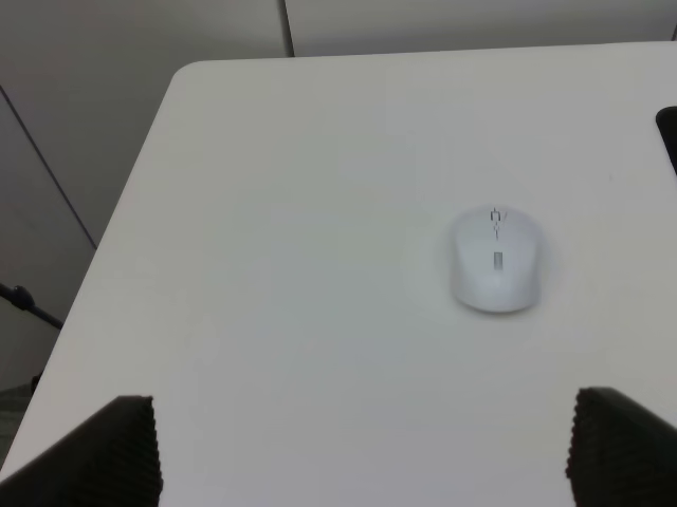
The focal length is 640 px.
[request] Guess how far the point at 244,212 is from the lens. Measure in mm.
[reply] 506
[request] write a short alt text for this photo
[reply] a white computer mouse sits on a white table between two dark gripper fingers.
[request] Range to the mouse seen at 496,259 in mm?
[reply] 443
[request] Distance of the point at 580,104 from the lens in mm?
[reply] 568
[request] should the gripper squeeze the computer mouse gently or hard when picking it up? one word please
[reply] gently
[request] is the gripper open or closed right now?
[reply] it's open
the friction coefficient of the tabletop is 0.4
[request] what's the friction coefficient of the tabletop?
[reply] 0.4
